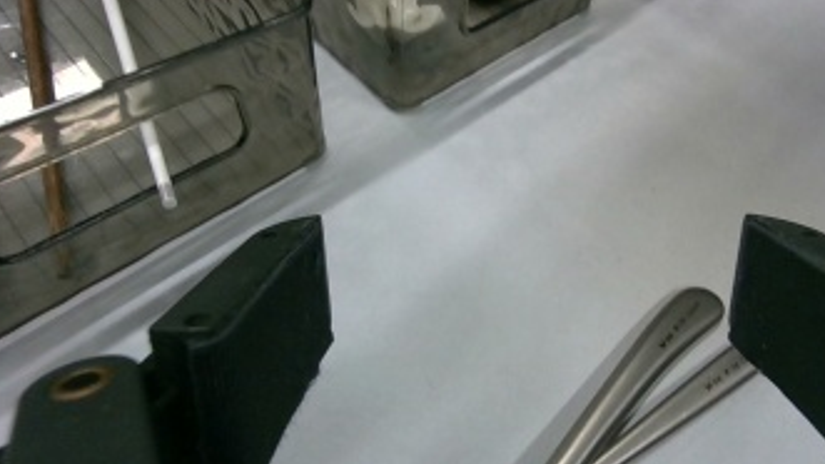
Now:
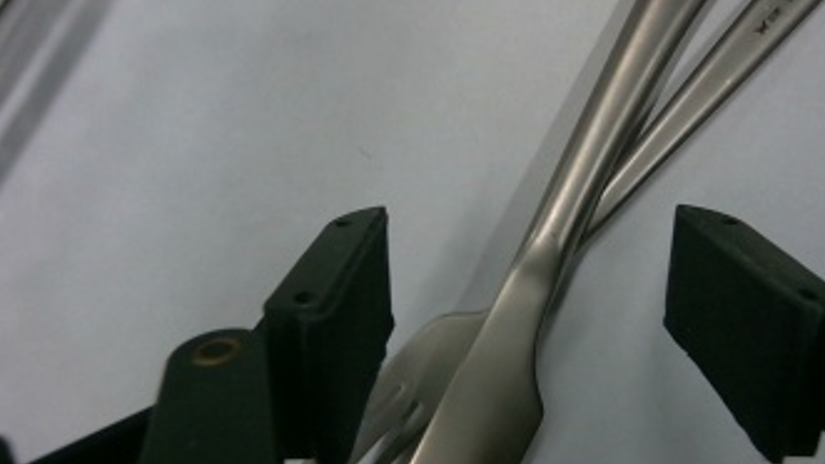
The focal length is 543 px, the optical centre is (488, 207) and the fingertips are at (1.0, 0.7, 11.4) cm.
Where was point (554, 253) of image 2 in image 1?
out of view
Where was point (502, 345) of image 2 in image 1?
out of view
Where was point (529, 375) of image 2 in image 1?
out of view
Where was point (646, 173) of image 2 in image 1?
[622, 462]
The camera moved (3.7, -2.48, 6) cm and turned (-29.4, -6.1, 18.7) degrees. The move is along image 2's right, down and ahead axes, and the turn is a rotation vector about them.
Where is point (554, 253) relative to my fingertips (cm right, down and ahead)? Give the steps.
Match in image 1: out of view, so can't triangulate
Depth by eye ≈ 12.3 cm
Right of the camera = (x − centre x) × depth ÷ focal length = (554 − 488) × 12.3 ÷ 543 = 1.5 cm
Down from the camera = (y − centre y) × depth ÷ focal length = (253 − 207) × 12.3 ÷ 543 = 1.0 cm
Offset = (right, down, depth) − fingertips = (1.5, 1.0, 12.3) − (1.0, 0.7, 11.4) = (0.5, 0.3, 0.9) cm
Between the fingers? maybe
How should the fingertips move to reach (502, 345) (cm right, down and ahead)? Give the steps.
Match in image 1: out of view, so can't triangulate
Depth by eye ≈ 12.1 cm
Right of the camera = (x − centre x) × depth ÷ focal length = (502 − 488) × 12.1 ÷ 543 = 0.3 cm
Down from the camera = (y − centre y) × depth ÷ focal length = (345 − 207) × 12.1 ÷ 543 = 3.1 cm
Offset = (right, down, depth) − fingertips = (0.3, 3.1, 12.1) − (1.0, 0.7, 11.4) = (-0.7, 2.4, 0.7) cm
Between the fingers? no
